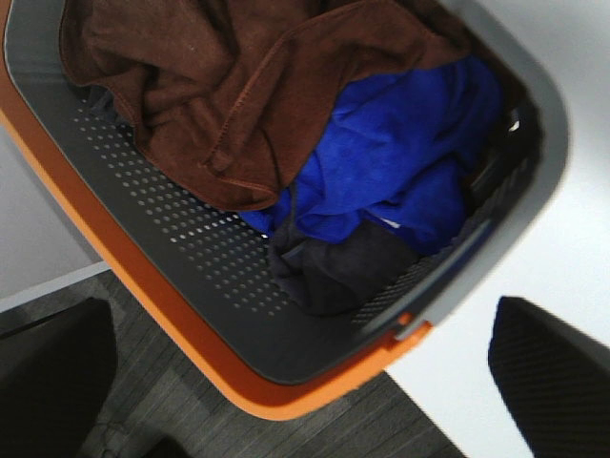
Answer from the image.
**Question:** how far in front of the tool tip is the blue cloth at <400, 162>, along the approach
Spell it out.
**Answer:** two hundred eighteen millimetres

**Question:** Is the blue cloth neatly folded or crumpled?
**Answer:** It is crumpled.

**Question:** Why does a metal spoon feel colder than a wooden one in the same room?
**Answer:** Metal conducts heat away from the skin faster than wood does.

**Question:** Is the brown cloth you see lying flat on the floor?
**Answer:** No, it's in the basket.

**Question:** Determine the axial distance between the fingertips and the dark grey cloth at <343, 271>. Spell it out.
**Answer:** two hundred thirty-four millimetres

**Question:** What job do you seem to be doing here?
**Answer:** Handling laundry in a basket.

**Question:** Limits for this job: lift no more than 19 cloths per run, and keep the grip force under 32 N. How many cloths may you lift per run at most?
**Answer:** You may lift at most 19 cloths per run.

**Question:** Would the grey perforated basket at <172, 239> remain out ahead of the end effector after it moves 310 millimetres forward? True or false?
**Answer:** false

